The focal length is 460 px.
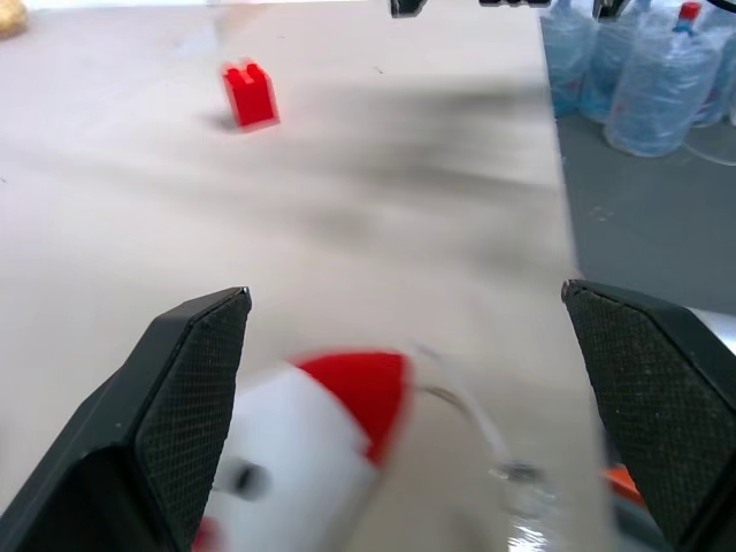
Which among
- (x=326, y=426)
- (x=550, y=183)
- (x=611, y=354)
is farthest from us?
(x=550, y=183)

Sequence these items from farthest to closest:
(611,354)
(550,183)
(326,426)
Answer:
(550,183), (326,426), (611,354)

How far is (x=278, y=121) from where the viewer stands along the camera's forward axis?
35.2 centimetres

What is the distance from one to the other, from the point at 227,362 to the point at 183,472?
2.5 centimetres

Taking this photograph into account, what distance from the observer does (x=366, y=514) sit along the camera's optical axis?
0.144m

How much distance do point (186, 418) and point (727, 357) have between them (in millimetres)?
80

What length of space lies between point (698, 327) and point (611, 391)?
0.064 ft

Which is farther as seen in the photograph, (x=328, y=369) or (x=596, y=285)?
(x=328, y=369)

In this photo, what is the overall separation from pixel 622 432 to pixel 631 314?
0.83 inches

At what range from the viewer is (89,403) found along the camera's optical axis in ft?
0.202

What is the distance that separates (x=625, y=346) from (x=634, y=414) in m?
0.012

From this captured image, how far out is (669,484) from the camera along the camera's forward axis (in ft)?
0.220

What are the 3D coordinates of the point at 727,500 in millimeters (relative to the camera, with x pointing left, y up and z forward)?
(-47, -29, 58)

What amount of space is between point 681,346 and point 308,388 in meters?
0.103

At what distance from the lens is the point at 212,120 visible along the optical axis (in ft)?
1.194

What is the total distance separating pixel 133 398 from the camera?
0.199 feet

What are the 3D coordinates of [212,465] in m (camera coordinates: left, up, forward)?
(0.027, -0.033, 0.079)

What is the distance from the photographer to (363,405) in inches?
5.71

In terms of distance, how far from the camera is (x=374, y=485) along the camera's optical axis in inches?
5.94

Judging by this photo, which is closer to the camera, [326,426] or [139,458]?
[139,458]

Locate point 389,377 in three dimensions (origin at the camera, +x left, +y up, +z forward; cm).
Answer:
(-0.7, -3.4, 15.3)

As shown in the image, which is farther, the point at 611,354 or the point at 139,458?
the point at 611,354

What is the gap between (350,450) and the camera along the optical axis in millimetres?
136
